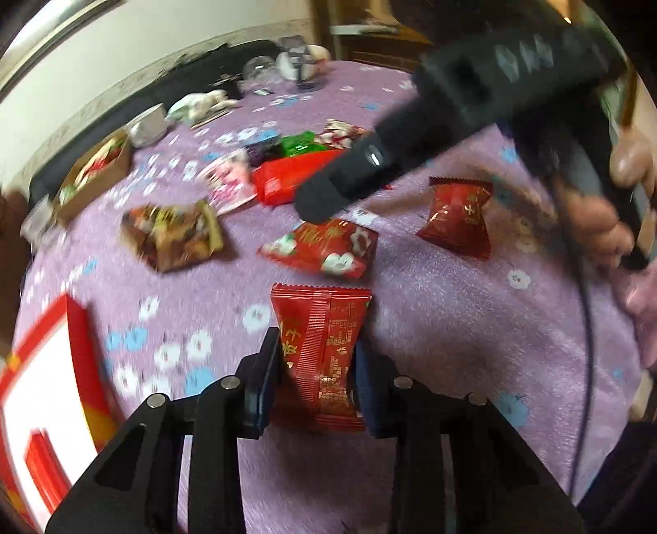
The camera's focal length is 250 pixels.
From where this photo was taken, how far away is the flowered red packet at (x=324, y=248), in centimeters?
About 13.7 cm
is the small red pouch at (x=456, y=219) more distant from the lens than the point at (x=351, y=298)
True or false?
True
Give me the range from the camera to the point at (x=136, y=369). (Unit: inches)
About 5.1 in
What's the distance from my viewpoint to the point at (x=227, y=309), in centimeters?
About 15.2 cm
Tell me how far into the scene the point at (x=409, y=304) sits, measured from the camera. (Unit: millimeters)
About 138 mm
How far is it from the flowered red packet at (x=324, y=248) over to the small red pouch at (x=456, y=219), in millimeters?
About 91 mm
